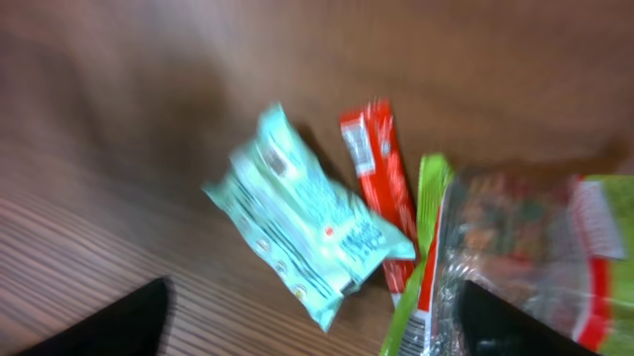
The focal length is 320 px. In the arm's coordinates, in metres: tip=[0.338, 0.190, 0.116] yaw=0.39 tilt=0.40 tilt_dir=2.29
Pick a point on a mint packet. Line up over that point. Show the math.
Mint packet: at (307, 223)
Spot straight below the gripper: (338, 224)
Gap right in the image ~ -0.020 m
Gap up in the image ~ -0.001 m
Image right, in the arm's axes = (cos(yaw), sin(yaw)) = (cos(0.39), sin(0.39)) = (0.925, 0.380)
Image up, in the arm's axes = (-sin(yaw), cos(yaw)) = (-0.380, 0.925)
Move = gap right * image right + gap up * image up = -0.020 * (0.925, 0.380) + (-0.001) * (-0.380, 0.925) = (-0.018, -0.009) m
New position = tip + move = (0.338, 0.190) + (-0.018, -0.009) = (0.320, 0.181) m
Length of the move = sqrt((-0.018)**2 + (-0.009)**2) = 0.02012 m
Lined up already (within 0.02 m)? 0.02012 >= 0.02, so no
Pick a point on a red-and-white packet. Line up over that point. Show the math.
Red-and-white packet: at (369, 133)
Spot straight below the gripper: (338, 224)
Gap right in the image ~ 0.019 m
Gap up in the image ~ 0.058 m
Image right, in the arm's axes = (cos(yaw), sin(yaw)) = (cos(0.39), sin(0.39)) = (0.925, 0.380)
Image up, in the arm's axes = (-sin(yaw), cos(yaw)) = (-0.380, 0.925)
Move = gap right * image right + gap up * image up = 0.019 * (0.925, 0.380) + 0.058 * (-0.380, 0.925) = (-0.004, 0.061) m
New position = tip + move = (0.338, 0.190) + (-0.004, 0.061) = (0.334, 0.251) m
Length of the move = sqrt((-0.004)**2 + 0.061**2) = 0.061 m
Lined up already (within 0.02 m)? 0.061 >= 0.02, so no
